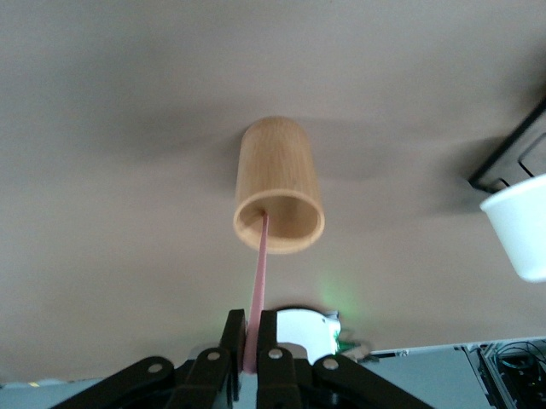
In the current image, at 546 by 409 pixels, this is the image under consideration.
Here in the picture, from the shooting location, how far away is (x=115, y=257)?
524 mm

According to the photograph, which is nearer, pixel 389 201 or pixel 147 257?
pixel 389 201

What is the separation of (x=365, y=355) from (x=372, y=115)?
616mm

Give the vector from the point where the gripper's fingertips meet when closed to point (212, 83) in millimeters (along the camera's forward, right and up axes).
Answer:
(174, -54, 186)

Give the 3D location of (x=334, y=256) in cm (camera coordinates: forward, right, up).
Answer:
(53.8, 9.7, -8.2)

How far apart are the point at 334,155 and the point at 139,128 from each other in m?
0.230

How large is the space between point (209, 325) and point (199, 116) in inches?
18.57

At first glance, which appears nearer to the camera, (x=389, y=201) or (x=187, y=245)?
(x=389, y=201)

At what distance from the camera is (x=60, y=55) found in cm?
31.5

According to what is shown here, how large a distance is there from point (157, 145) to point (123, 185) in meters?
0.083

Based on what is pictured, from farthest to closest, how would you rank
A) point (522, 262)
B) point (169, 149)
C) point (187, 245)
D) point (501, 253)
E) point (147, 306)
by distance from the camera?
point (147, 306)
point (501, 253)
point (187, 245)
point (169, 149)
point (522, 262)

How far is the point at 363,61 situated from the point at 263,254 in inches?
8.69

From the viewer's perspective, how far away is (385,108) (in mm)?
363

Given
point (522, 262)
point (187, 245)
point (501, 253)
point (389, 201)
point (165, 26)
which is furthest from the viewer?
point (501, 253)

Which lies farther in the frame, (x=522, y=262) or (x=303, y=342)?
(x=303, y=342)

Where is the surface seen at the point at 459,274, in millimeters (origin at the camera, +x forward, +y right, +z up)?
(585, 329, -123)

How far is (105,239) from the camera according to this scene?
1.619 feet

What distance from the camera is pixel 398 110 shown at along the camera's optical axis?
36.5 cm

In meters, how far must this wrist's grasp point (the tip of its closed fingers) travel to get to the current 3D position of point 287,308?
0.504

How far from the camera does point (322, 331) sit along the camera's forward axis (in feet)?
2.036

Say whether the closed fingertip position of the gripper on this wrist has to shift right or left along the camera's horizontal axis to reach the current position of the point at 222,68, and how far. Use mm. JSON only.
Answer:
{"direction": "left", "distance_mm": 42}

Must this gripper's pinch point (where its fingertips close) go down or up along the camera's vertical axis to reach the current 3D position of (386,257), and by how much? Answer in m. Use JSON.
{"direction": "down", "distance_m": 0.026}

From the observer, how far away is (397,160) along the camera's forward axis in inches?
16.21

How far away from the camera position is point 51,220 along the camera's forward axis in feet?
1.522

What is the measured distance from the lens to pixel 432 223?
49.2 centimetres

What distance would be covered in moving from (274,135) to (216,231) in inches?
8.02

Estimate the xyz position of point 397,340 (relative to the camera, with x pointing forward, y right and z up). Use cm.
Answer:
(75.4, 28.0, -31.0)
